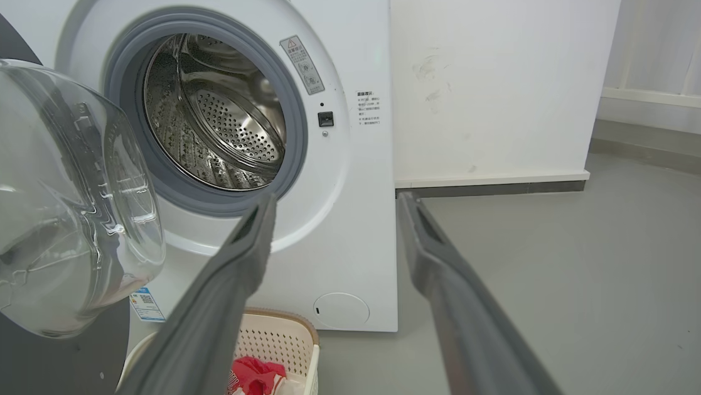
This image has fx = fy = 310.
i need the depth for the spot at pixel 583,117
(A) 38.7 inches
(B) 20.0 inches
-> A
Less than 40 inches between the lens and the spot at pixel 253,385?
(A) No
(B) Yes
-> B
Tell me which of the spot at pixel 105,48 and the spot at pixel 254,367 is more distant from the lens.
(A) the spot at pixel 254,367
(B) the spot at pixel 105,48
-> A
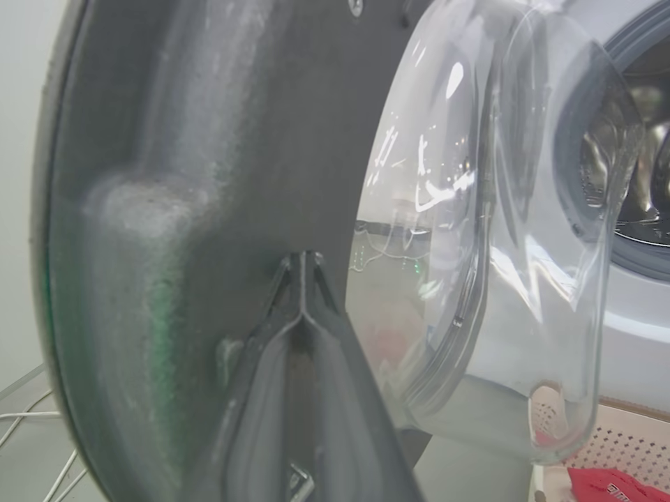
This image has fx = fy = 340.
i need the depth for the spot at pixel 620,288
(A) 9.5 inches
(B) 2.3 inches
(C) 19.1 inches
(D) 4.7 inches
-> C
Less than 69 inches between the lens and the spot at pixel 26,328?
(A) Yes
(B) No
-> A
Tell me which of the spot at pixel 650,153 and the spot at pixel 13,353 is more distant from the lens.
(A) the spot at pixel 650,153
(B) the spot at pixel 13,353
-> B
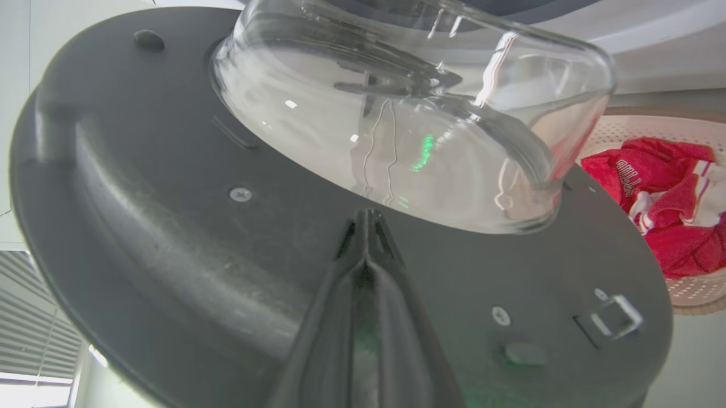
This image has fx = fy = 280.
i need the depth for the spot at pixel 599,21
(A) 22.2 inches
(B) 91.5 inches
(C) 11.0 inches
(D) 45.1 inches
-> C
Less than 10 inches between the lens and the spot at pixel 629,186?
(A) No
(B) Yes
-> A
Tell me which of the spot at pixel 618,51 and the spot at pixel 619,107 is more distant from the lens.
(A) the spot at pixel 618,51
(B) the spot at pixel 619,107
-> B
